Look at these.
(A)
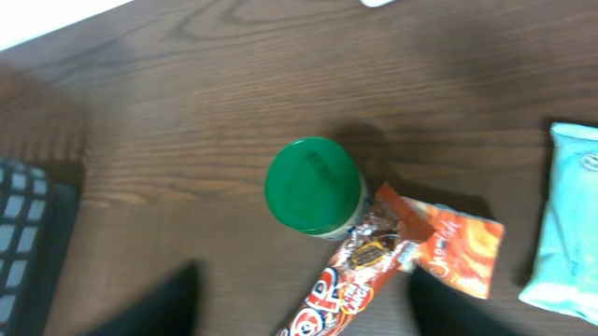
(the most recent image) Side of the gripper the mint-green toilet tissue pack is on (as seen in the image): right
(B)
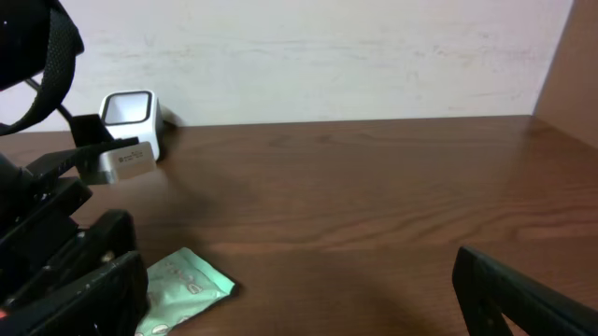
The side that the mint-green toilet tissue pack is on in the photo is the left.
